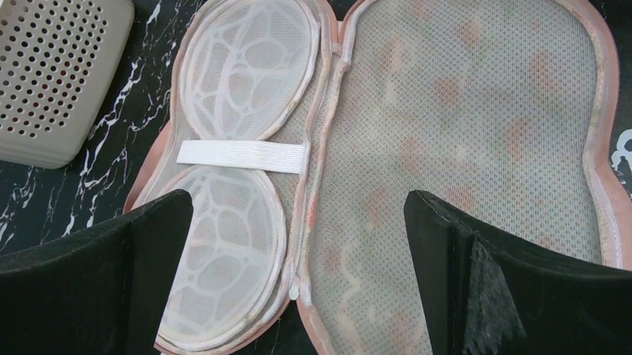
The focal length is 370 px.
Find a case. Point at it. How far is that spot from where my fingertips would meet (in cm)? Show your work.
Where the fingertips would meet: pixel (296, 197), depth ≈ 14.9 cm
Case: pixel (443, 95), depth ≈ 26.2 cm
Ahead = object depth − fingertip depth = 26.2 − 14.9 = 11.3 cm
Right of the fingertips ≈ 9.8 cm
Down from the fingertips ≈ -5.9 cm
Total distance = √(ahead² + right² + down²) = √(11.3² + 9.8² + (-5.9)²) = 16.1 cm
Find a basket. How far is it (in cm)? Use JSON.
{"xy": [34, 77], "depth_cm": 36.4}
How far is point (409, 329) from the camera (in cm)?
23.1
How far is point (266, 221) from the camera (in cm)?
27.9
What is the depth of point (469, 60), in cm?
25.8
